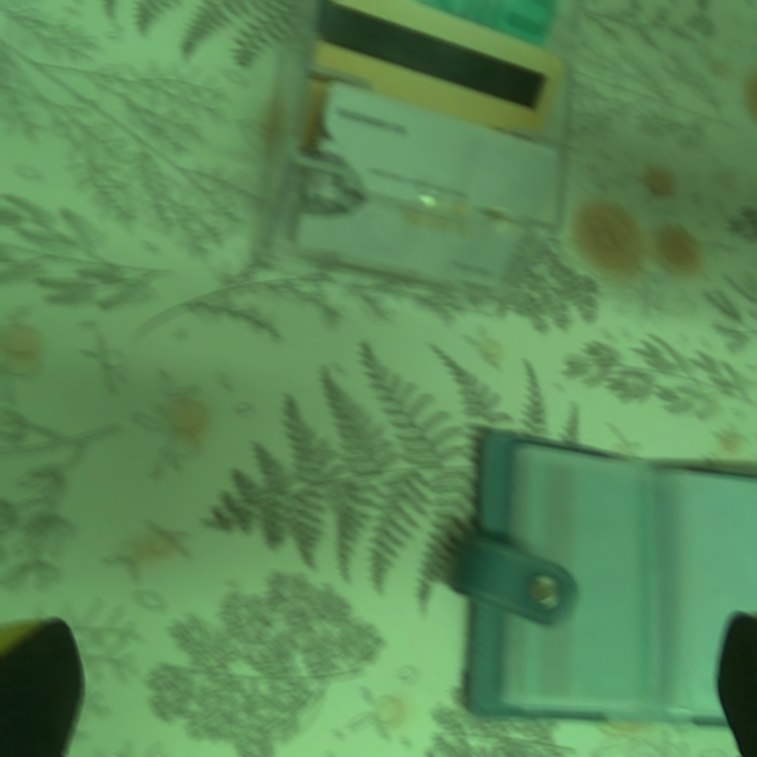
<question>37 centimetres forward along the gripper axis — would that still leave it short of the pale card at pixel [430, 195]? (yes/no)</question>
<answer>no</answer>
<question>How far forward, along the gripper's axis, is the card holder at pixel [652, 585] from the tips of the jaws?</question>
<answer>In the gripper's forward direction, the gap from the tips to the card holder at pixel [652, 585] measures 13.4 centimetres.</answer>
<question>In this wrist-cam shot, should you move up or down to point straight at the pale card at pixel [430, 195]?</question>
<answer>Pointing the TCP at the pale card at pixel [430, 195] means moving it in the image up.</answer>
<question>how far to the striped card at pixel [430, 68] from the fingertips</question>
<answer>From the fingertips, the distance to the striped card at pixel [430, 68] comes to 21.3 centimetres.</answer>
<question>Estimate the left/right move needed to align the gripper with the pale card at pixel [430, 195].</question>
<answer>For the fingers to line up with the pale card at pixel [430, 195], the hand should shift 1.4 centimetres to the right.</answer>
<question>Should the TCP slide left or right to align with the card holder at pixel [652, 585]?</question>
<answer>For alignment with the card holder at pixel [652, 585], the direction of travel is right.</answer>
